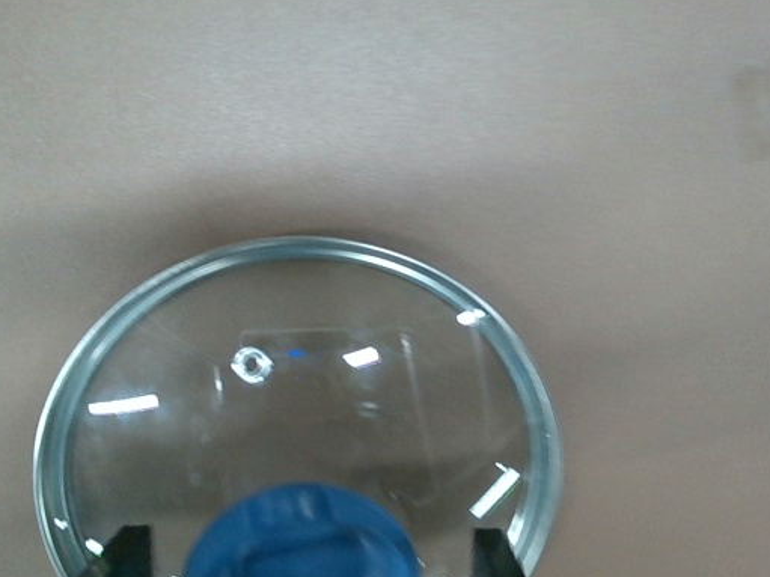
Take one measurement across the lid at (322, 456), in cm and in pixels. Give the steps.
Real size ≈ 18.5 cm
Edge pixels: (36, 456), (559, 456)
Size in the image = 559 − 36 = 523 px
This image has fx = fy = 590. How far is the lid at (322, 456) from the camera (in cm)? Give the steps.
Distance from the camera = focal length × real size / size in the image = 590 × 18.5 / 523 = 20.9 cm
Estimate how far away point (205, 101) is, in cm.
17.7
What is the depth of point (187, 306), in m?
0.192
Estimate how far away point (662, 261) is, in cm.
20.1
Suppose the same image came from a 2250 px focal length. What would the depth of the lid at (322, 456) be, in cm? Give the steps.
Distance from the camera = focal length × real size / size in the image = 2250 × 18.5 / 523 = 79.6 cm
